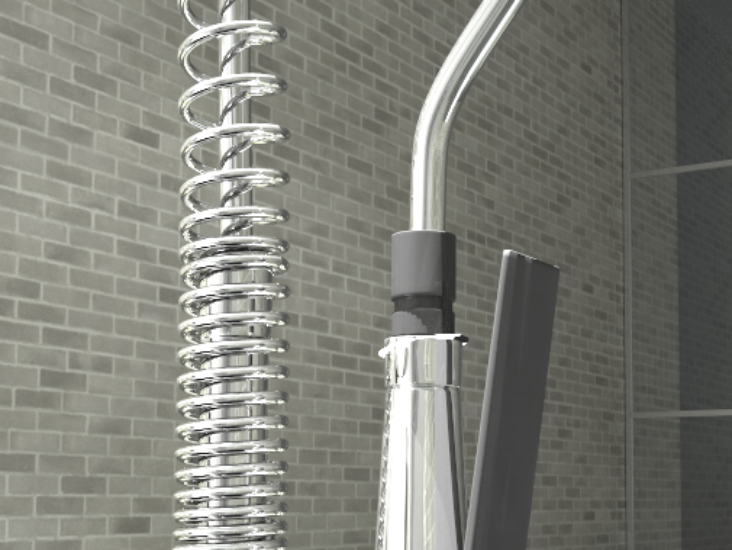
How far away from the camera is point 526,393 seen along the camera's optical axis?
33cm

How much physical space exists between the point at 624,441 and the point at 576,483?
984 millimetres

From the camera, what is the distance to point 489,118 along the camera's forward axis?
28.8 feet

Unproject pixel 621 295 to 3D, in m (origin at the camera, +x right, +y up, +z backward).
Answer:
(2.09, -0.17, -10.45)

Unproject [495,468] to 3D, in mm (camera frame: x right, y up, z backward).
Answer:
(32, -48, -316)

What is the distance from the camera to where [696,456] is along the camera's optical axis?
32.6 ft

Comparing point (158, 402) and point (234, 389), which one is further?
point (158, 402)

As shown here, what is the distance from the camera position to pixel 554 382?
9281mm

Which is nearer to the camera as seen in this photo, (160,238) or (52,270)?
(52,270)

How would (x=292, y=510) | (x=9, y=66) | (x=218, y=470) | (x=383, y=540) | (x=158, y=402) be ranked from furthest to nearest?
1. (x=292, y=510)
2. (x=158, y=402)
3. (x=9, y=66)
4. (x=218, y=470)
5. (x=383, y=540)

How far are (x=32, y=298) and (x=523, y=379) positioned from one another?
17.0 ft

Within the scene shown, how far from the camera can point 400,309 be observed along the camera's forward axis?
0.34 meters

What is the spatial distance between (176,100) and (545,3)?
14.2 feet

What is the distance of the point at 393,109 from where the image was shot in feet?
25.5

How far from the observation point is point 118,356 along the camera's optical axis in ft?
18.6

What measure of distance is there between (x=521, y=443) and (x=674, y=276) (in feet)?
33.6

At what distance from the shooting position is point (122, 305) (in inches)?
226

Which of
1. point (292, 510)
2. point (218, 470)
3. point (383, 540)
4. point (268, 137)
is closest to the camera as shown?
point (383, 540)

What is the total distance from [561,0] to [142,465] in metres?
5.67

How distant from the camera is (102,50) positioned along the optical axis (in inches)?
228

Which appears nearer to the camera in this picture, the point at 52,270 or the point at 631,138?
the point at 52,270

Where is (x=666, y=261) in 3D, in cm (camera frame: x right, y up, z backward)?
(242, 11, -1034)

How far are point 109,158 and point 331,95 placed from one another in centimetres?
181
